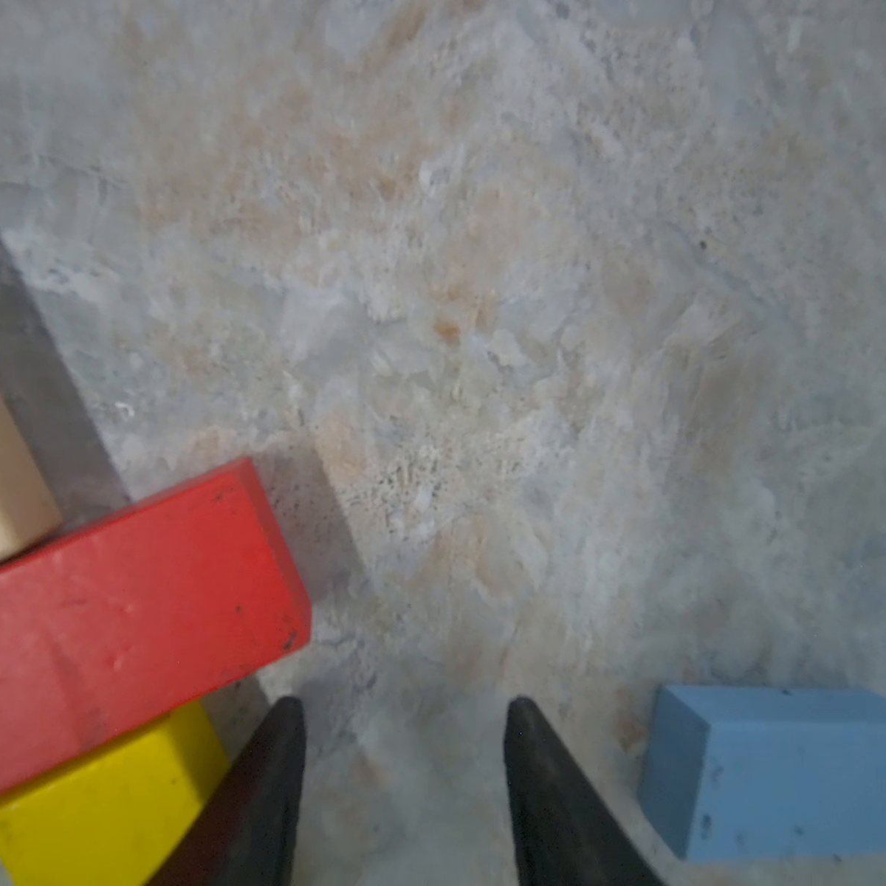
Relative to the gripper's current aim, how far over and up or down is the light blue block near <785, 771>?

Right by 7.9 centimeters, then down by 1.7 centimeters

From where this photo was taken, how far away is the light blue block near <785, 771>?

10.5 centimeters

